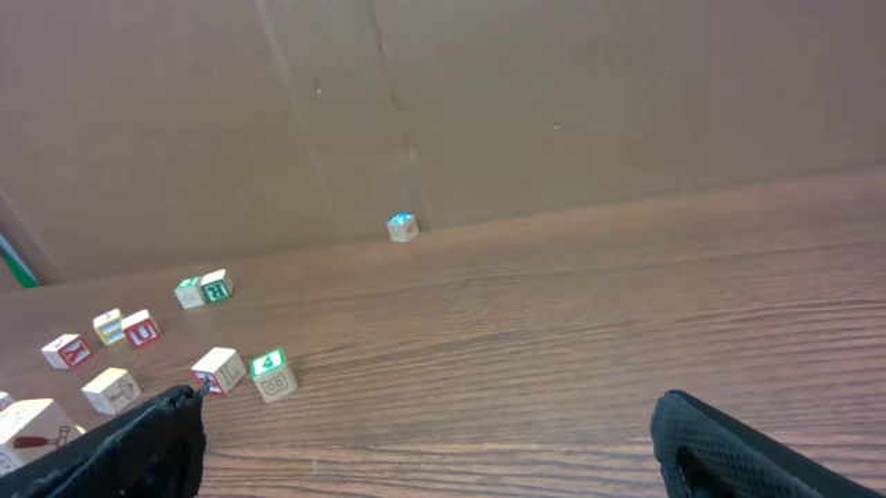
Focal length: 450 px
Q: Along the approach vector, what's the offset from the TCP to the green-numbered cube located at x=272, y=372? Tell me briefly.
A: Roughly 9.1 inches ahead of the tips.
Q: On which side, left or right, of the fingers is the green-numbered cube located at x=272, y=372? Answer in a sentence.
A: The answer is left.
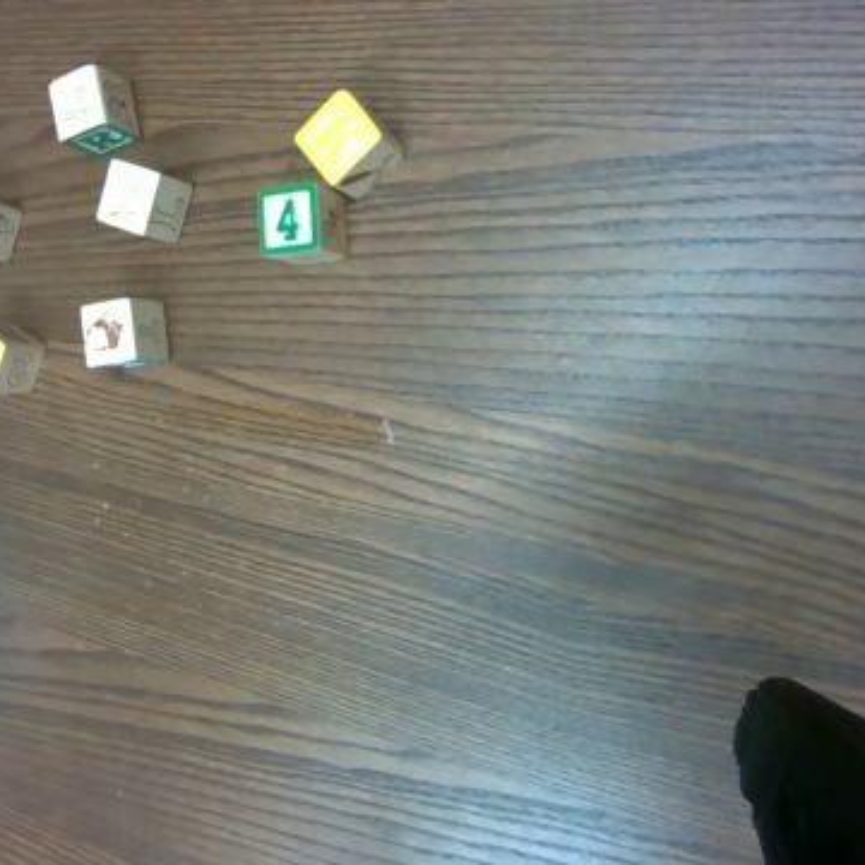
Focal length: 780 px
Q: Along the approach vector, what's the offset from the TCP to the yellow cube located at x=352, y=147? Tell me briefly.
A: Roughly 10.7 inches ahead of the tips.
